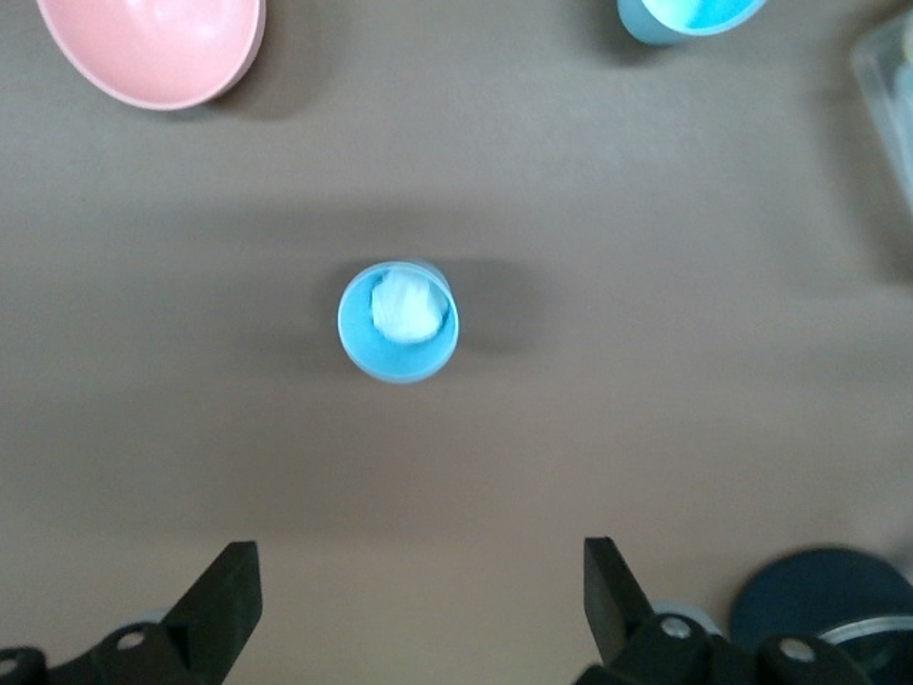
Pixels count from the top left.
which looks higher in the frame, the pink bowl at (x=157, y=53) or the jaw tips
The pink bowl at (x=157, y=53).

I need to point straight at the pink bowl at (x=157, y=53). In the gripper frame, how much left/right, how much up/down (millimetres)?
190 millimetres left, 230 millimetres up.

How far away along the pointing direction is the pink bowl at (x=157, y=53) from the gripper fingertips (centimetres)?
About 23.3 centimetres.

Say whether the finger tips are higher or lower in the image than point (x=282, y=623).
Higher.

